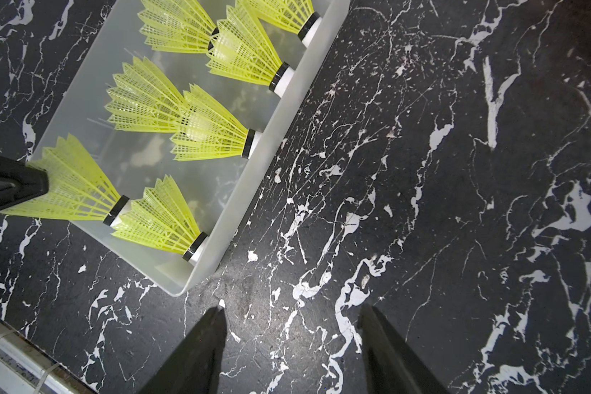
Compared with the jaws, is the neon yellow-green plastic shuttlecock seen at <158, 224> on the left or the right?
Left.
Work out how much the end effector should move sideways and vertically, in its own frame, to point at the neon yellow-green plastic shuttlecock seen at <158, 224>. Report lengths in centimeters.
11.0 cm to the left and 2.7 cm down.
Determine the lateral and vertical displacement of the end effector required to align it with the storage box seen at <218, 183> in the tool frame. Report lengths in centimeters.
7.7 cm to the left and 2.1 cm down.
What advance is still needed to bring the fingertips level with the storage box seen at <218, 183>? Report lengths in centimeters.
15.1 cm.
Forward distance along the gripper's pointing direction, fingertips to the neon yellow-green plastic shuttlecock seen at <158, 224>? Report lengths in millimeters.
96 mm.
